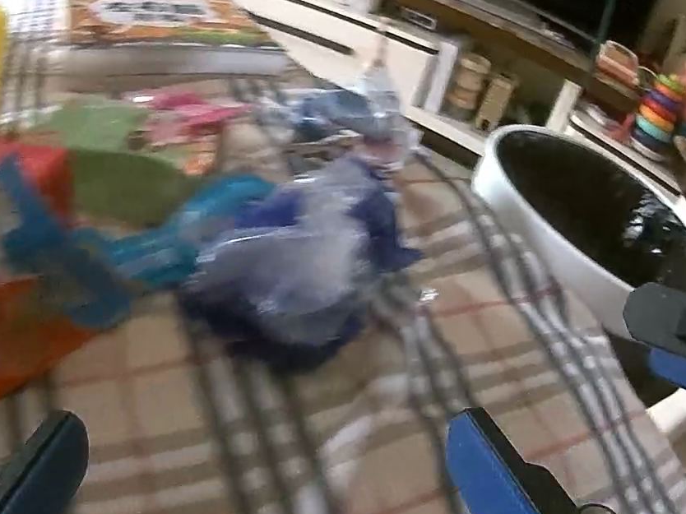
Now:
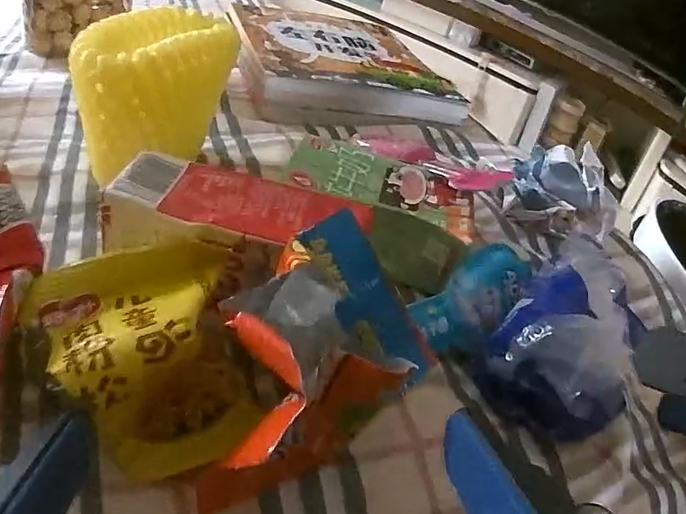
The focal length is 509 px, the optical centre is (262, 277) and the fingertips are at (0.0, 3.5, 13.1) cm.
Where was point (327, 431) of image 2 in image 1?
[8, 353]
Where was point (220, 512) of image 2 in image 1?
out of view
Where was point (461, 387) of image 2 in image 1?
[188, 317]
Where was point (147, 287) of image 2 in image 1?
out of view
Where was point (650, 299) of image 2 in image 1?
[462, 225]
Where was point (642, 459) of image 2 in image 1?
[432, 394]
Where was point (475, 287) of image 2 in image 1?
[203, 217]
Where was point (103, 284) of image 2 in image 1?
out of view
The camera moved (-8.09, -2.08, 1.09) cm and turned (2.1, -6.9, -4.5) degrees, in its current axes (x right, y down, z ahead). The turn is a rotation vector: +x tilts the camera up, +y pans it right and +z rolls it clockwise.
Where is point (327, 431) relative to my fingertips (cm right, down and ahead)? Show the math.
Match in image 1: (8, 353)
Lens distortion: too large to triangulate
Depth by eye ≈ 14.0 cm
Right of the camera ≈ 1.9 cm
Down from the camera ≈ 4.4 cm
Offset = (right, down, depth) - fingertips = (1.9, 4.4, 14.0) - (0.0, 3.5, 13.1) = (1.9, 0.9, 0.9) cm
Between the fingers? maybe
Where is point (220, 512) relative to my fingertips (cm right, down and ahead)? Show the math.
Match in image 1: out of view, so can't triangulate
Depth by eye ≈ 13.6 cm
Right of the camera ≈ -1.2 cm
Down from the camera ≈ 6.8 cm
Offset = (right, down, depth) - fingertips = (-1.2, 6.8, 13.6) - (0.0, 3.5, 13.1) = (-1.2, 3.3, 0.5) cm
Between the fingers? no
